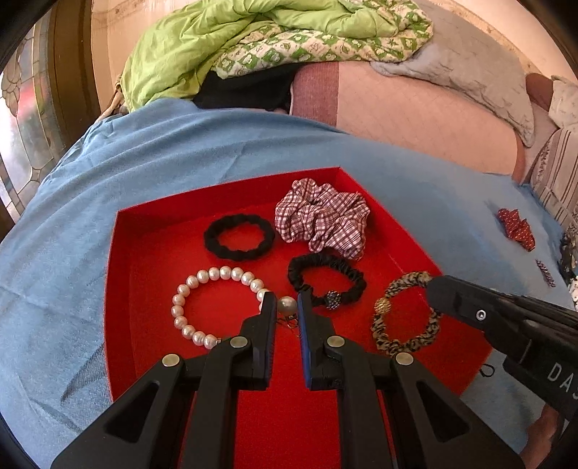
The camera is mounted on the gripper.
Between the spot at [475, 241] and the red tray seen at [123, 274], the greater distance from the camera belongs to the spot at [475, 241].
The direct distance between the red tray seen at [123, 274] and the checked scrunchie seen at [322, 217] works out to 6.7 in.
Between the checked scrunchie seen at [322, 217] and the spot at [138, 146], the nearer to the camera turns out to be the checked scrunchie seen at [322, 217].
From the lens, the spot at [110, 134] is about 13.7 in away.
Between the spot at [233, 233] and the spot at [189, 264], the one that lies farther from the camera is the spot at [233, 233].
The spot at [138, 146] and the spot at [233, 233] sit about 10.3 in from each other.
